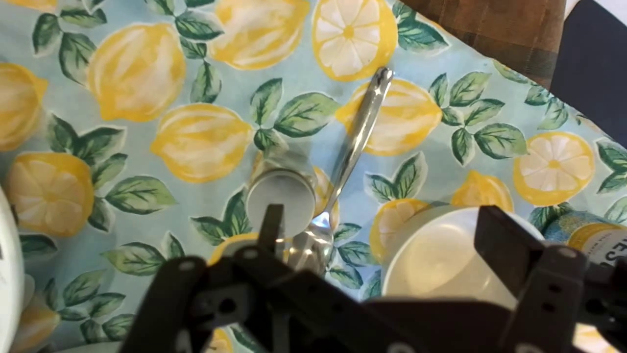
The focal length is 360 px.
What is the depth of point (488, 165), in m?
0.334
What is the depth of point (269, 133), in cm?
31.1
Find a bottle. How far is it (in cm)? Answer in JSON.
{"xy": [580, 229], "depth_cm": 31.7}
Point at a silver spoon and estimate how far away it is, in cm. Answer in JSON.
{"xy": [307, 254], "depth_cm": 31.2}
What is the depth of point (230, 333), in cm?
34.6
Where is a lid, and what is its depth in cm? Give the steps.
Position in the image: (281, 188)
Edge pixels: (248, 193), (314, 210)
Size in the image = √((314 - 248)² + (210 - 193)²) = 68 px
Physical size ≈ 4.2 cm
Distance = focal length × physical size / size in the image = 360 × 4.2 / 68 = 22.2 cm
